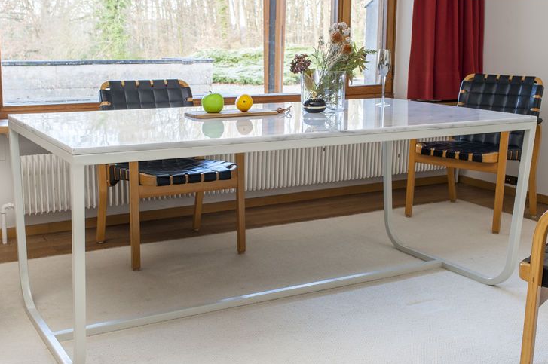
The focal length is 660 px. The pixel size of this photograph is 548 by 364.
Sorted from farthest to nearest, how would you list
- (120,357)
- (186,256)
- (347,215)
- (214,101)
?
(347,215)
(186,256)
(214,101)
(120,357)

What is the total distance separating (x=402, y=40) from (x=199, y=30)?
1.54 meters

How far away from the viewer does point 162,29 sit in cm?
388

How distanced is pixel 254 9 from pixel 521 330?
102 inches

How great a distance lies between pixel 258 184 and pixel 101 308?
173cm

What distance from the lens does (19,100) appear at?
11.6 feet

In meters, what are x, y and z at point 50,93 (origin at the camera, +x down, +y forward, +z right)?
(-0.49, 3.62, -1.24)

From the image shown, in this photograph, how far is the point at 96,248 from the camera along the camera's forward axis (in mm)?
3315

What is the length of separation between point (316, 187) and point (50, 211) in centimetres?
179

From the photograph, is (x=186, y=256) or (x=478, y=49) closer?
(x=186, y=256)

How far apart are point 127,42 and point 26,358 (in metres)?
2.12

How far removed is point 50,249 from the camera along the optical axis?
328 centimetres

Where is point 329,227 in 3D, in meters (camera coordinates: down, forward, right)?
(0.26, 3.79, 0.31)

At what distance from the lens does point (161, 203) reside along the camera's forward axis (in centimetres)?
389

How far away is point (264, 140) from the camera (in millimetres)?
2110

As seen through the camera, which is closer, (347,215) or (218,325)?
(218,325)

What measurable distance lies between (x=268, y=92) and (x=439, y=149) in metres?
1.18

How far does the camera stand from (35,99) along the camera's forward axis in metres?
3.58

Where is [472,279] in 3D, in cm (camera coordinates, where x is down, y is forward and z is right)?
(43, 299, 89)

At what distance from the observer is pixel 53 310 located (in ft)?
8.35

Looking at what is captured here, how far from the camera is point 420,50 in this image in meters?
4.50

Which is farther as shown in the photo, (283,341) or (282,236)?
(282,236)

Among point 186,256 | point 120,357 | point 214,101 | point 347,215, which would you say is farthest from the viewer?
point 347,215
